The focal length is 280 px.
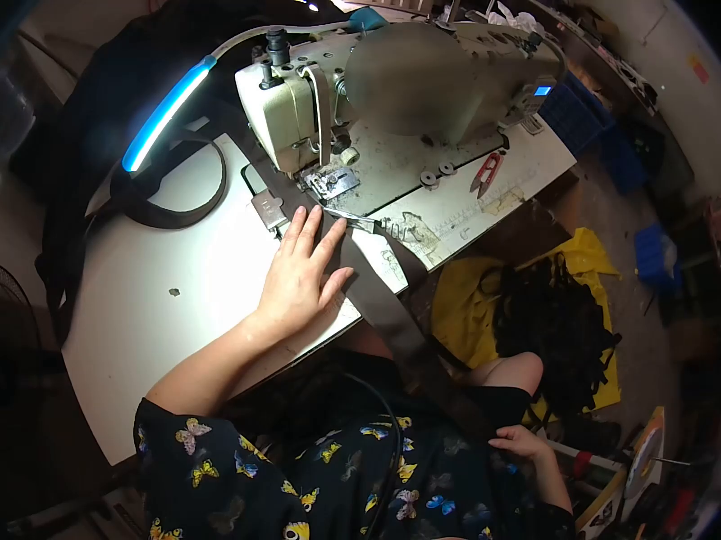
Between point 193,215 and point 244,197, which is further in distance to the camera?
point 244,197

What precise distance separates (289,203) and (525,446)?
0.623m

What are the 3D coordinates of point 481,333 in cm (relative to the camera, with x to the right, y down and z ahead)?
(52.0, 26.7, 110.0)

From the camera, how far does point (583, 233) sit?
127.7cm

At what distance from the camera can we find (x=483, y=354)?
106.0cm

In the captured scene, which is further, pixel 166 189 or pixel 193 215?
pixel 166 189

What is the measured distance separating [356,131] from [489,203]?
0.831 ft

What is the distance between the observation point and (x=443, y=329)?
110.4 cm

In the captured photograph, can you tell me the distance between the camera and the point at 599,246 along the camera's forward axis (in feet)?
4.250

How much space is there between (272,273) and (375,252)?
0.142m

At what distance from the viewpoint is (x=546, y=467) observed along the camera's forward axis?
0.342m

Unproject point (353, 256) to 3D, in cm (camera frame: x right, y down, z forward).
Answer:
(-0.9, -1.8, 37.8)

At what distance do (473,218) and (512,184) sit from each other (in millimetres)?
130

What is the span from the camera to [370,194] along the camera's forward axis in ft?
1.342

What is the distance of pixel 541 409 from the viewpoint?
103.0cm

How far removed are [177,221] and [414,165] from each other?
37.9 cm

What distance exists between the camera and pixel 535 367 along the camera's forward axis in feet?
1.971

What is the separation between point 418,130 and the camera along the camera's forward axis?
1.418 feet

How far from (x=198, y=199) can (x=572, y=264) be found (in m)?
1.688

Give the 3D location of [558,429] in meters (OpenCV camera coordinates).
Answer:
(1.065, 0.829, 1.017)
